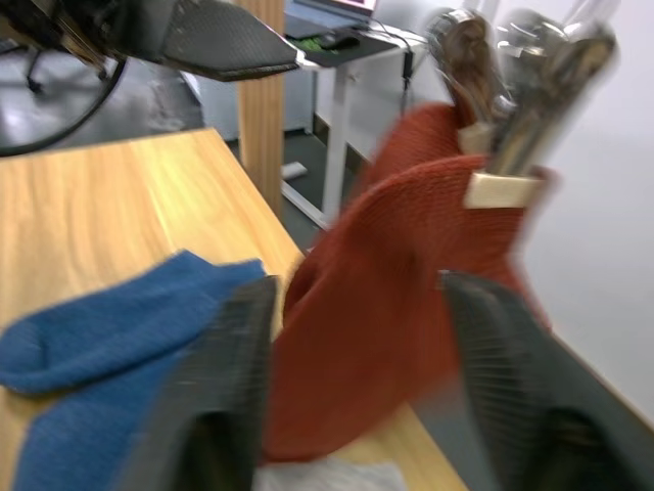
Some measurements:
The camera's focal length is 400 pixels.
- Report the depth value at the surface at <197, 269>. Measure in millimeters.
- About 320 mm.
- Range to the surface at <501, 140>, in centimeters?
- About 10.4 cm.
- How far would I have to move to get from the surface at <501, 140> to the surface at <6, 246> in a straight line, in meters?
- About 0.392 m.
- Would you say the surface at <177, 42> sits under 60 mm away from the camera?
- No.
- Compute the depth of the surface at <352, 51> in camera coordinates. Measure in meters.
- About 0.920 m.
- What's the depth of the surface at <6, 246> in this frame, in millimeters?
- About 333 mm.
